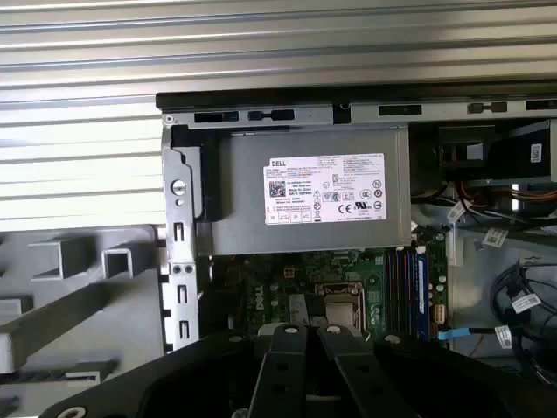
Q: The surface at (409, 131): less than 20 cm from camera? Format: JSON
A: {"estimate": false}
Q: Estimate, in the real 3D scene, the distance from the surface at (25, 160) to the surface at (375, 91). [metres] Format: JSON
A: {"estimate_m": 0.376}
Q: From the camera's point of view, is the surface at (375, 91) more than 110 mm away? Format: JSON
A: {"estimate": true}
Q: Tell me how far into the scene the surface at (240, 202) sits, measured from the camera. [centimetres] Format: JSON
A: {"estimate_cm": 22.2}
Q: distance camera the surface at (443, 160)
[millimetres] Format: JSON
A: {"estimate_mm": 228}
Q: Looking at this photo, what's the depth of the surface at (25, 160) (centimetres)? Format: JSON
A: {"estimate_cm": 37.6}
